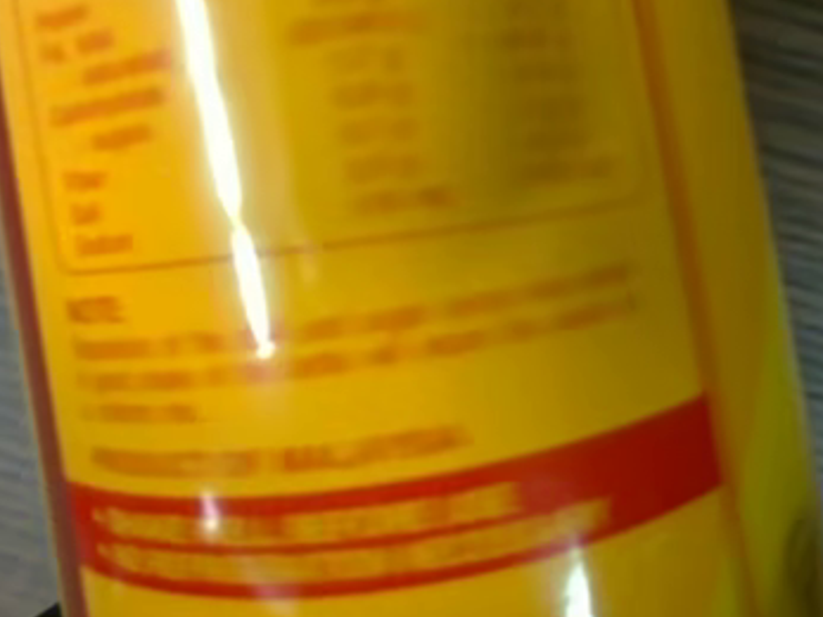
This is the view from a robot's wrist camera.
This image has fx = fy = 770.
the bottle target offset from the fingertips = left 0 cm, up 4 cm, back 3 cm
